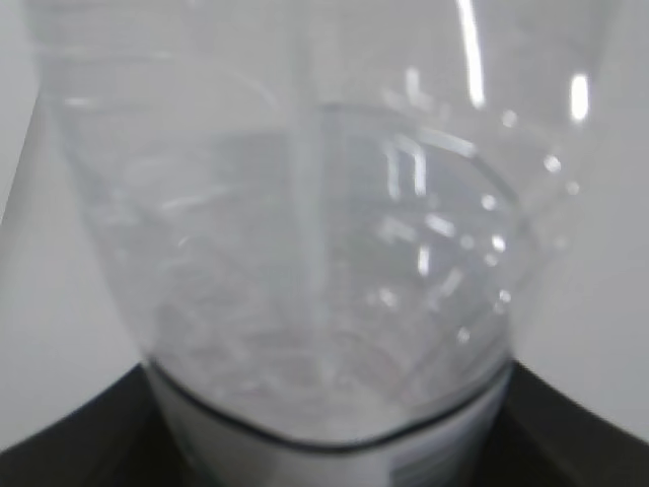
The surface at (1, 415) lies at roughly 43cm from the camera.
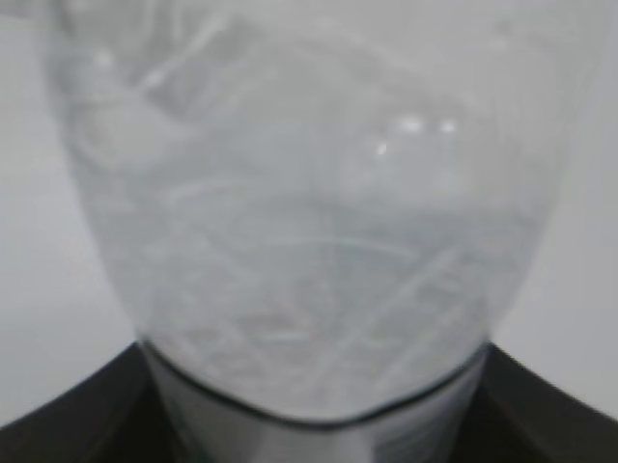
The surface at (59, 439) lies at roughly 6cm from the camera.
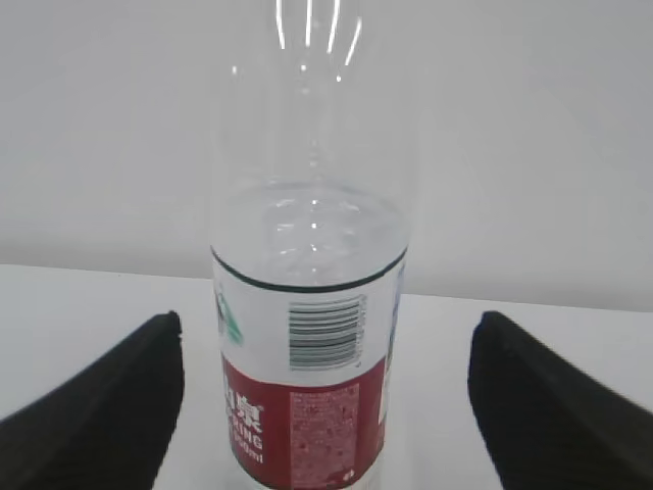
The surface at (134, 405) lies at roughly 9cm from the camera.
